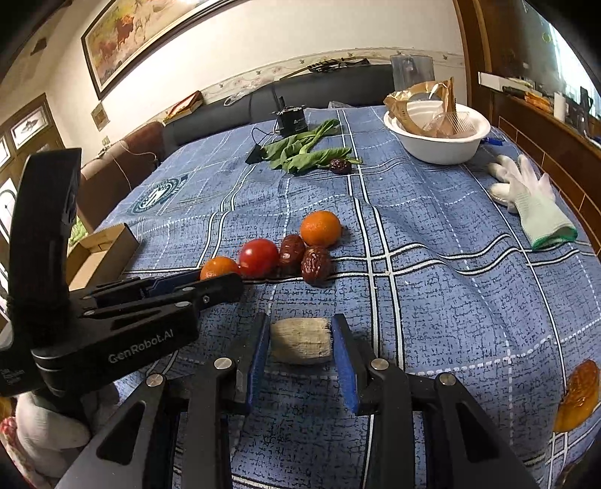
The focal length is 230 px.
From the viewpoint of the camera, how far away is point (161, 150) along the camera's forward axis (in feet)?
4.835

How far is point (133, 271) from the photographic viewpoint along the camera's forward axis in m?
0.240

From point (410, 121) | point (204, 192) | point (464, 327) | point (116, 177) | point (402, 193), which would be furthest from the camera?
point (116, 177)

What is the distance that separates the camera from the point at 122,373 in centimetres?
6.3

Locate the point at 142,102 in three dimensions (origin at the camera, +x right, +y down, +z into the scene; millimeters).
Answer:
(-1366, -1390, 1346)

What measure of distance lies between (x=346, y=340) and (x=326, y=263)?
2.89 inches

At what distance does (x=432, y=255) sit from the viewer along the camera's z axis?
14.2 cm

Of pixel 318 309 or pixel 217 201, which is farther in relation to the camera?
pixel 217 201

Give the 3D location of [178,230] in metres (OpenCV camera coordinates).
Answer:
(-0.144, -0.035, 0.252)

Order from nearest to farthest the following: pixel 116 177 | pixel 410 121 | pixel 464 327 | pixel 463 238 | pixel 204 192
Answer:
pixel 464 327 → pixel 463 238 → pixel 410 121 → pixel 204 192 → pixel 116 177

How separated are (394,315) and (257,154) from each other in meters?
0.326

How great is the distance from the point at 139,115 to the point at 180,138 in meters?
0.783

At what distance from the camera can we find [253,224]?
0.734 feet

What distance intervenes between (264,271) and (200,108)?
1.637 metres

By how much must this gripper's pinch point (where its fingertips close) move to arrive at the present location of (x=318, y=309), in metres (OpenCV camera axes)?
(0.013, -0.004, 0.021)

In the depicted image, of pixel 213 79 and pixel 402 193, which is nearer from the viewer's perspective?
pixel 402 193

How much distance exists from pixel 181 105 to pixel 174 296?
182.5 cm

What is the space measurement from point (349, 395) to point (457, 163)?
288 millimetres

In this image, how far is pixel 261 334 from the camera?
99 mm

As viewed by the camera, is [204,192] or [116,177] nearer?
[204,192]

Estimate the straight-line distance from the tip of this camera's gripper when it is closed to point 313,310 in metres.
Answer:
0.024

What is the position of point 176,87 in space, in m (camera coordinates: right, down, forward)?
(-0.943, -1.346, 1.244)

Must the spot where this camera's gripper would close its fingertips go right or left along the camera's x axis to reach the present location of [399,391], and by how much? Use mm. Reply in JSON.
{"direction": "right", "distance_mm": 32}

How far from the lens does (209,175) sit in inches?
14.94

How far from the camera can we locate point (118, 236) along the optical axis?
0.239 meters

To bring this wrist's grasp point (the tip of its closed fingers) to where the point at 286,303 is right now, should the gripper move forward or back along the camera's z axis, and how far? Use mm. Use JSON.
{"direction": "forward", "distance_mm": 30}

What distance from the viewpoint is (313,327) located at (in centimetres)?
11.5
